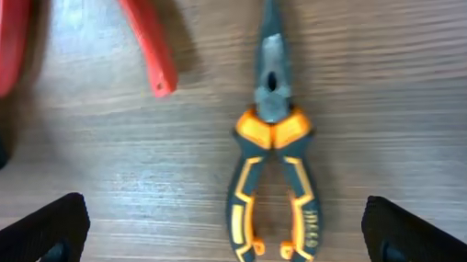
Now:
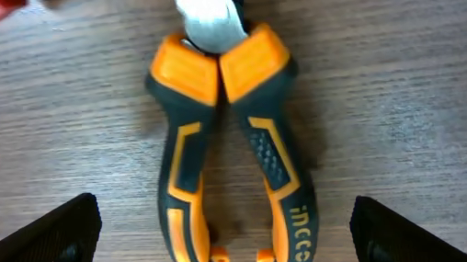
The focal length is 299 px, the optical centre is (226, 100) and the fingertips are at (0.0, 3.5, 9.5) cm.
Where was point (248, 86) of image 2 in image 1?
[287, 141]
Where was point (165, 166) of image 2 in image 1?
[235, 180]
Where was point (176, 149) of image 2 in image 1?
[244, 170]
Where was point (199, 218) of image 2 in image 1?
[249, 215]
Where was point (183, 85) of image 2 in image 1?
[252, 137]
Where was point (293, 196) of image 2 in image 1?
[308, 204]
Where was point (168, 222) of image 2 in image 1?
[234, 214]
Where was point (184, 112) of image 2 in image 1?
[251, 151]
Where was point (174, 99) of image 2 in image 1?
[246, 144]
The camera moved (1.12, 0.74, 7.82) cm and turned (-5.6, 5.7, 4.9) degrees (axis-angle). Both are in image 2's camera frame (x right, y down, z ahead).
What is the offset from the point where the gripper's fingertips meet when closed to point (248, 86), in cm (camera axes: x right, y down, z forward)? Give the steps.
Match in image 1: (287, 141)
Lens distortion: small
Corrected for the turn = (287, 141) rotated by (5.6, -5.7, -4.9) degrees = (258, 107)
Shift in y = 107 − 86 = 21 px
Pixels from centre = 107 − 100 = 7 px
Depth = (focal length × move down − pixels from centre × move ahead) / shift = (299 × 0.74 − 7 × 7.82) / 21 = (221.26 − 54.74) / 21 = 166.52 / 21 = 7.9 cm
Right of the camera = (x − centre x) × depth / focal length = (248 − 226) × 7.9 / 299 = 0.6 cm
Down from the camera = (y − centre y) × depth / focal length = (86 − 100) × 7.9 / 299 = -0.4 cm
From the fingertips = (right, down, depth) − fingertips = (0.6, -0.4, 7.9) − (0.0, 3.5, 9.5) = (0.6, -3.9, -1.6) cm
Is that point where the fingertips would close? no
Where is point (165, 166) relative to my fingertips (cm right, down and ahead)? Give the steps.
Match in image 1: (235, 180)
Lens distortion: small
Corrected for the turn = (235, 180) rotated by (5.6, -5.7, -4.9) degrees = (211, 150)
Shift in x = 211 − 165 = 46 px
Pixels from centre = 211 − 226 = -15 px
Depth = (focal length × move right − pixels from centre × move ahead) / shift = (299 × 1.12 − (-15) × 7.82) / 46 = (334.88 − (-117.3)) / 46 = 452.18 / 46 = 9.8 cm
Right of the camera = (x − centre x) × depth / focal length = (165 − 226) × 9.8 / 299 = -2.0 cm
Down from the camera = (y − centre y) × depth / focal length = (166 − 100) × 9.8 / 299 = 2.2 cm
From the fingertips = (right, down, depth) − fingertips = (-2.0, 2.2, 9.8) − (0.0, 3.5, 9.5) = (-2.0, -1.3, 0.3) cm
Is that point where the fingertips would close? maybe
